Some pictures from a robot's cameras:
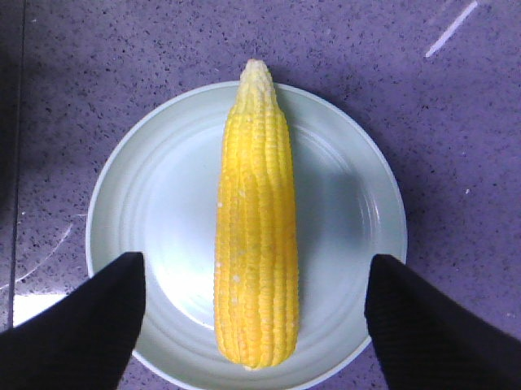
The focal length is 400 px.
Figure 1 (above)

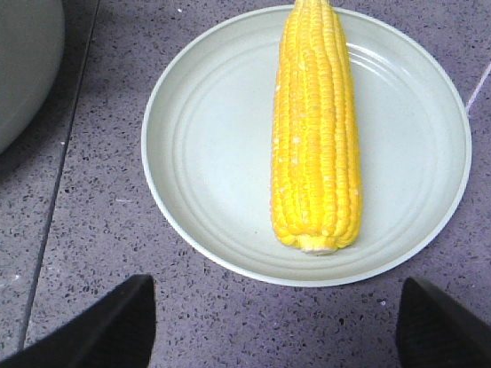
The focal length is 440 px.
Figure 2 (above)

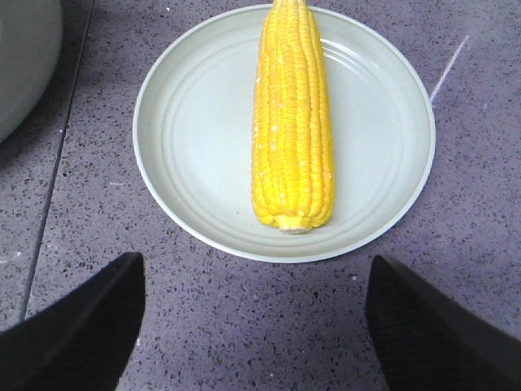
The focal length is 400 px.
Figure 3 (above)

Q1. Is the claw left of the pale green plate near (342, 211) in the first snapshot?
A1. Yep

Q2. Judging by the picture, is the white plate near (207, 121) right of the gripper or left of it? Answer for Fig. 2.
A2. left

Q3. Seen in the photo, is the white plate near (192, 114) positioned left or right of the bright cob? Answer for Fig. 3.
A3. left

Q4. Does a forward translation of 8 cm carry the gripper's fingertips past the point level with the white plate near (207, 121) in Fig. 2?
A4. Nope

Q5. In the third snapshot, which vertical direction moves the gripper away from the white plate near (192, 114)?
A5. down

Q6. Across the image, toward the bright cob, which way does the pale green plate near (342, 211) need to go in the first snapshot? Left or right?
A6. left

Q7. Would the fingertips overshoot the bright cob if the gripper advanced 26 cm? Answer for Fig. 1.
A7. Yep

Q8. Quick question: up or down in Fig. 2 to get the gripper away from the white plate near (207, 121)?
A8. down

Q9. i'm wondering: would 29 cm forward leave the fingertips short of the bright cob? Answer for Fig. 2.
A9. Nope

